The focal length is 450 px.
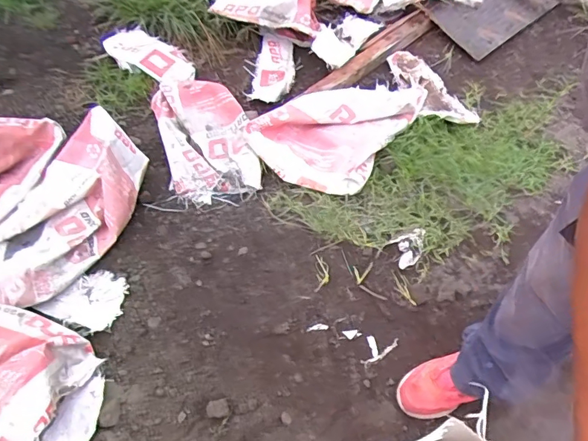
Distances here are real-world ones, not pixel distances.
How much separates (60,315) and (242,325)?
394 millimetres

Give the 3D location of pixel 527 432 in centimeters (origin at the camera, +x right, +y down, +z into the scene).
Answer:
(49.4, 44.7, 94.6)

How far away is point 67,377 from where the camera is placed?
2.857 feet

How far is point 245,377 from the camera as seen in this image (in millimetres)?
937

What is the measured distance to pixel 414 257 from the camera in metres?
1.095

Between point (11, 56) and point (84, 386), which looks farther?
point (11, 56)

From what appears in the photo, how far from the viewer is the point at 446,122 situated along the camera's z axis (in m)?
1.285

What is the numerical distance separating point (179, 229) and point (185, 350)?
30.8 centimetres

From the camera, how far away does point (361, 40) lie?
143.0 cm

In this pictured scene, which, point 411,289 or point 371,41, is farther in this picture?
point 371,41

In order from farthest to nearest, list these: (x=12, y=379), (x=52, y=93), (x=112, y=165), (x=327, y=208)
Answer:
1. (x=52, y=93)
2. (x=327, y=208)
3. (x=112, y=165)
4. (x=12, y=379)

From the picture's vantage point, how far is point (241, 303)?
1.011 m

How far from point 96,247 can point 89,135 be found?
0.279 metres

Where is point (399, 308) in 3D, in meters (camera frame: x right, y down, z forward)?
(0.240, 0.200, 1.021)

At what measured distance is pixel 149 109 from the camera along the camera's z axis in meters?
1.304

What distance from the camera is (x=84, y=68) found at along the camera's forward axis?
1.349 metres

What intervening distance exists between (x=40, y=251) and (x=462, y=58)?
4.305 feet

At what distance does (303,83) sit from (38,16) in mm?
881

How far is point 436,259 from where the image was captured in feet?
3.556

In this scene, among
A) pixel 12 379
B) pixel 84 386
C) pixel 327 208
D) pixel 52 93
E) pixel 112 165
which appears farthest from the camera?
pixel 52 93

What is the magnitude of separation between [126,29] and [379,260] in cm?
104.1

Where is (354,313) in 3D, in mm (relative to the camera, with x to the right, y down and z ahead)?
(137, 210, 1014)
